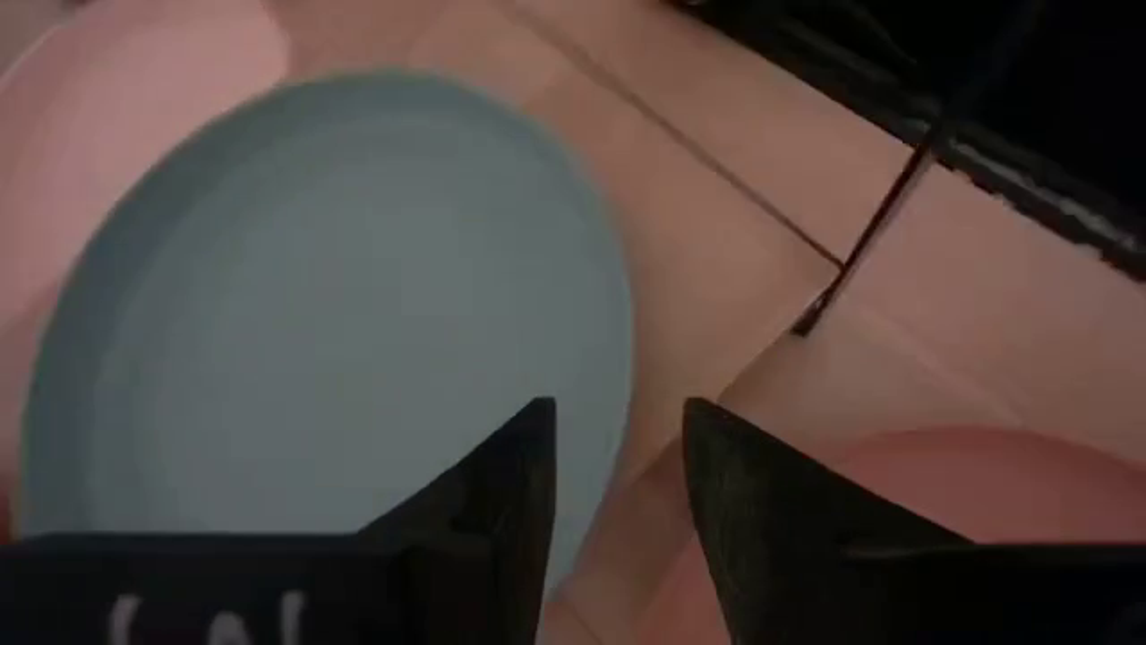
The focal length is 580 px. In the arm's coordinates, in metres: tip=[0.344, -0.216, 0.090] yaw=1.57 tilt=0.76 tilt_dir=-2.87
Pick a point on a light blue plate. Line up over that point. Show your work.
Light blue plate: pixel (348, 285)
Spot straight below the gripper: (662, 466)
Offset right in the picture ≈ -0.096 m
Offset up in the picture ≈ 0.059 m
Picture right, in the arm's axes = (cos(yaw), sin(yaw)) = (cos(1.57), sin(1.57)) = (0.001, 1.000)
Picture up, in the arm's axes = (-sin(yaw), cos(yaw)) = (-1.000, 0.001)
Move = offset right × picture right + offset up × picture up = -0.096 × (0.001, 1.000) + 0.059 × (-1.000, 0.001) = (-0.059, -0.096) m
Goal = tip + move = (0.344, -0.216) + (-0.059, -0.096) = (0.285, -0.312) m
Distance to move = √((-0.059)² + (-0.096)²) = 0.113 m
Already lined up (within 0.02 m)? 0.113 ≥ 0.02, so no
